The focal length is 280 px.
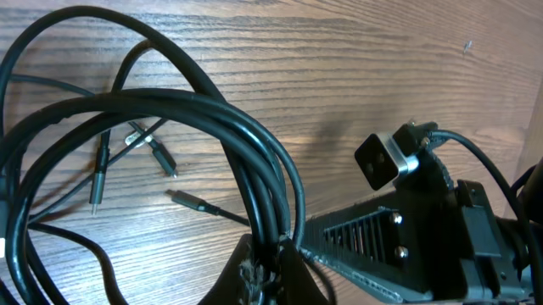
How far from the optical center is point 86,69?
17.4 centimetres

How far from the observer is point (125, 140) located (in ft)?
0.641

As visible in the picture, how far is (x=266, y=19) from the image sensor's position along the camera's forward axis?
231mm

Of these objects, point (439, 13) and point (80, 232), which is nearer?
point (80, 232)

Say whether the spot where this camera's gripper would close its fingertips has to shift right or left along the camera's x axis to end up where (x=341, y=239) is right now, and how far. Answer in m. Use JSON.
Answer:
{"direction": "right", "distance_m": 0.043}

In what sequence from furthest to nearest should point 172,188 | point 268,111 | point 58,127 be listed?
point 268,111, point 172,188, point 58,127

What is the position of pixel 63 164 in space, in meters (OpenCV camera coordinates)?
(-0.137, 0.008, 0.179)

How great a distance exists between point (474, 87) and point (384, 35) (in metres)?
0.245

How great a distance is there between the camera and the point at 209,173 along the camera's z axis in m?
0.235

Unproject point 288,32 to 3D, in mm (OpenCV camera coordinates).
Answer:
(15, -107, 245)

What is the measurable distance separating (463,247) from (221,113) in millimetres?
150

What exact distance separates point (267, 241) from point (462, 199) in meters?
0.133

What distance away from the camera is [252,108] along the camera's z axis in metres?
0.243

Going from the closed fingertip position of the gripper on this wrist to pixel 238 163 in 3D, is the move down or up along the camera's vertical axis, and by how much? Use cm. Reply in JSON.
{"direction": "up", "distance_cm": 3.0}

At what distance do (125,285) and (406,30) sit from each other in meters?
0.392

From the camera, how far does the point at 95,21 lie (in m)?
0.171

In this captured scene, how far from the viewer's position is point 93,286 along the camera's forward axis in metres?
0.207

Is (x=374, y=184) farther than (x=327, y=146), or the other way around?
(x=327, y=146)

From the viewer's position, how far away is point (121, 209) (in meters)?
0.205

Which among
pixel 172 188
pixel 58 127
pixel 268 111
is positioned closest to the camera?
pixel 58 127

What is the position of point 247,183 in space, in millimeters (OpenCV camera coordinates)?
(-8, 10, 90)

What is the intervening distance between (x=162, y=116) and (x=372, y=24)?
0.939 feet

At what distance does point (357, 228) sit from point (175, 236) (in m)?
0.151

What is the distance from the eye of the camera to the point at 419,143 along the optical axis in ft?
0.675

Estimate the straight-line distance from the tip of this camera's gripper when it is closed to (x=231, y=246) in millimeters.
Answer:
183

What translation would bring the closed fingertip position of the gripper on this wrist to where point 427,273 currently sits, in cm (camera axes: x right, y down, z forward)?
(9.0, 3.5, 6.1)

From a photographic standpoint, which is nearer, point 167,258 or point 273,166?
point 273,166
